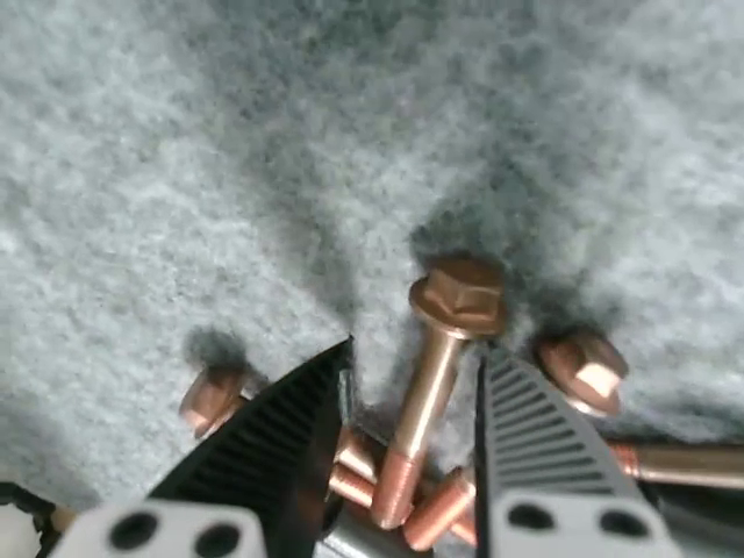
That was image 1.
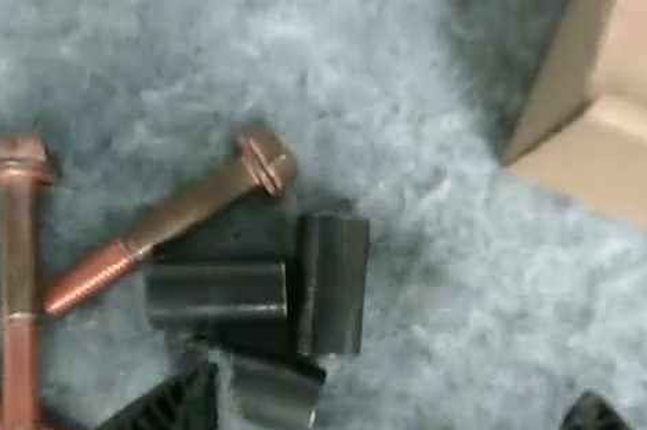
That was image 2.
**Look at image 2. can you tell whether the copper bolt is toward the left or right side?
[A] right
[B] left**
B

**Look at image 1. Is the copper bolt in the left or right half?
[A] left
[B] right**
B

